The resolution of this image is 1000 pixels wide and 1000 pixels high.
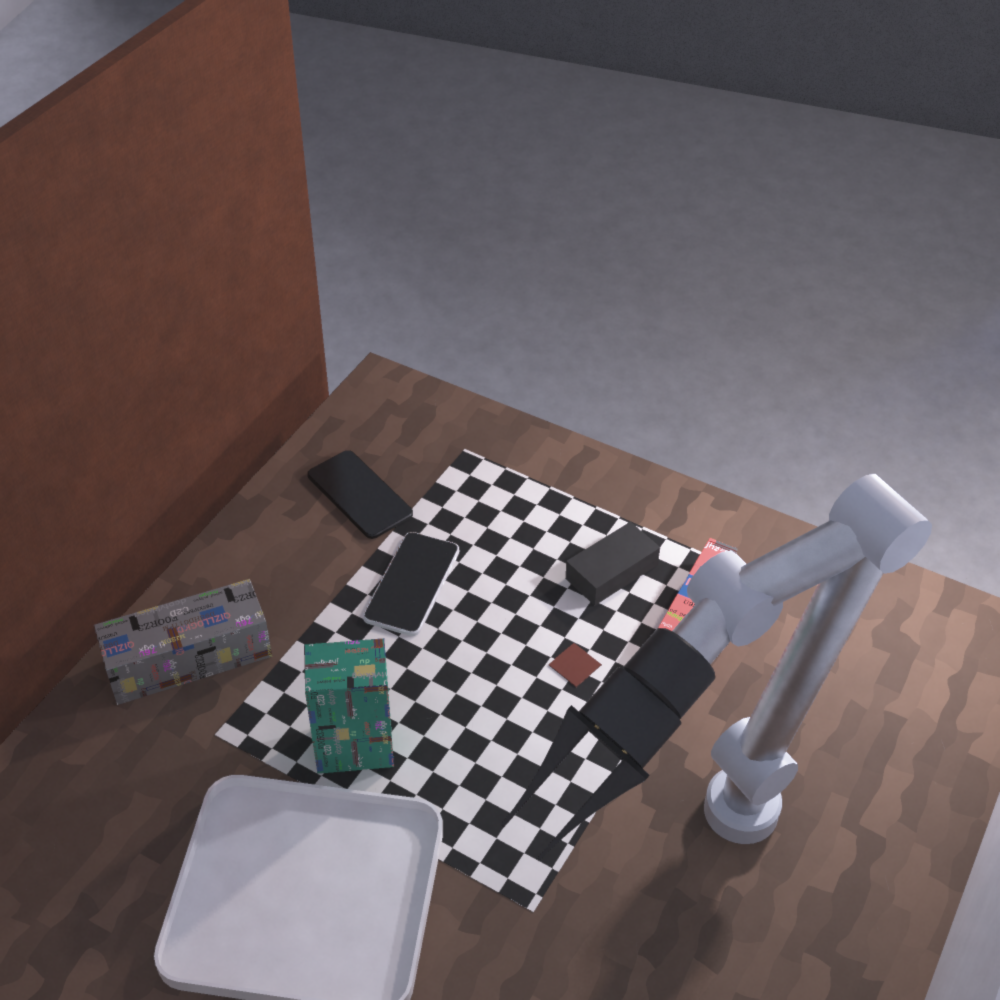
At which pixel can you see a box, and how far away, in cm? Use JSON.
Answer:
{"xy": [183, 641], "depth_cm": 165.4}

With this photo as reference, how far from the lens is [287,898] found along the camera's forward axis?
4.942ft

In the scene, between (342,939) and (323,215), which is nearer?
(342,939)

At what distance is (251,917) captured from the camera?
1.491 metres

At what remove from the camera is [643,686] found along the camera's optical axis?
132.3 cm

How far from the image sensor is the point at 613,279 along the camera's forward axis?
11.779ft

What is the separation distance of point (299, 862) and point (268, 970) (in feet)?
0.406

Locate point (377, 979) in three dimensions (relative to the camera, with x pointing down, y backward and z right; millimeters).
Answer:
(490, -1447, -125)

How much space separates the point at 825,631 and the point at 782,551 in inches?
3.82

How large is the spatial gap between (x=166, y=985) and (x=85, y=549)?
1.961ft

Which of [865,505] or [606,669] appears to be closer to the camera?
[865,505]

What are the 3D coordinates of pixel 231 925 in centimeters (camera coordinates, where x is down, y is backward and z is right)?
(44.6, -148.5, -28.1)

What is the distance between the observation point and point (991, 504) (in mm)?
3075

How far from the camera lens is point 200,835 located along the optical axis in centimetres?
155.6

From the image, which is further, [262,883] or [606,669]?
[606,669]

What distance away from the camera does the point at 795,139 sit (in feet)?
13.233

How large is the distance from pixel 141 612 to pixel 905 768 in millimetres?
911

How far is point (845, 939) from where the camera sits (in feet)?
4.878

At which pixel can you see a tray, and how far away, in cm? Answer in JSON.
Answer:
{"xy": [301, 893], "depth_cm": 151.0}
